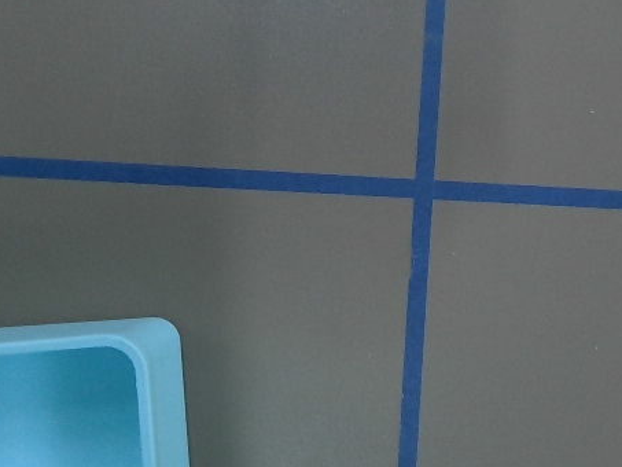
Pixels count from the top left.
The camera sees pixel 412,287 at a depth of 33.3 cm.
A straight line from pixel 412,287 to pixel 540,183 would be 8.8 cm long.
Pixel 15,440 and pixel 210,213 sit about 15.2 cm from each other.
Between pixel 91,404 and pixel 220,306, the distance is 8.1 cm.
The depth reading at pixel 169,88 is 33.0 cm.
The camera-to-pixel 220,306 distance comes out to 33.3 cm.
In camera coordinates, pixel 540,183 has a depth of 33.3 cm.
